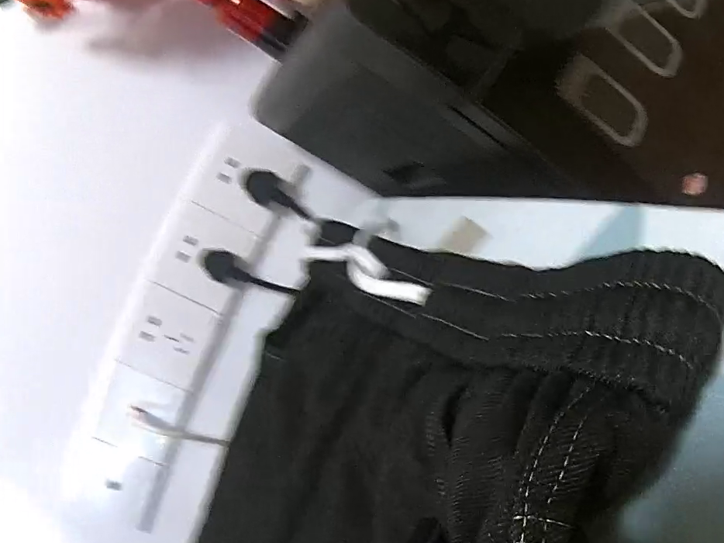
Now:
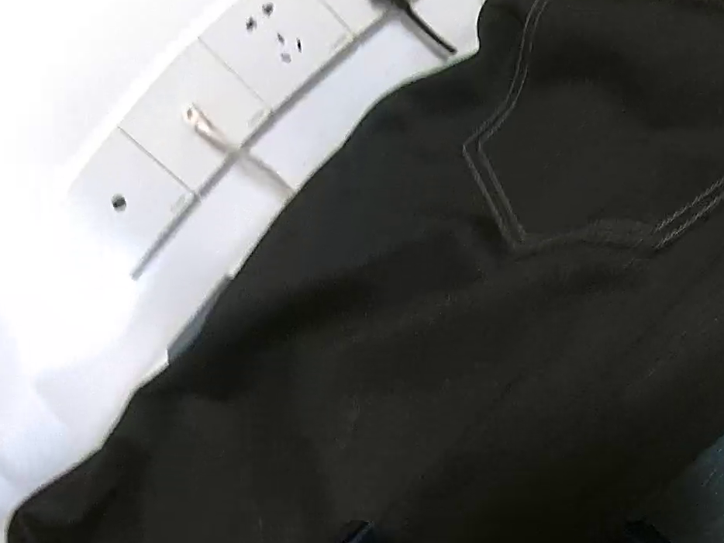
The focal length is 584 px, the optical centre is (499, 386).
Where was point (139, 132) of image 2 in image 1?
[102, 433]
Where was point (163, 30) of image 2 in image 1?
[89, 359]
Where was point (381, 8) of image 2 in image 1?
[232, 285]
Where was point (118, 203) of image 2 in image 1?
[113, 485]
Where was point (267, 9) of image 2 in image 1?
[152, 321]
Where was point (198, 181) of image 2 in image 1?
[159, 457]
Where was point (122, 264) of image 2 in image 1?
[130, 526]
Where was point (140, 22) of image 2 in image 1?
[72, 358]
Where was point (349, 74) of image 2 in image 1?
[232, 344]
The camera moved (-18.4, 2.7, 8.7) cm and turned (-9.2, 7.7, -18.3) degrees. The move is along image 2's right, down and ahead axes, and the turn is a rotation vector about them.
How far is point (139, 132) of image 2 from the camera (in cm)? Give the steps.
In image 1: (102, 433)
Lens distortion: too large to triangulate
Depth: about 35.2 cm
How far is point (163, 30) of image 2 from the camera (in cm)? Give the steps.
In image 1: (89, 359)
Lens distortion: too large to triangulate
Depth: about 31.7 cm
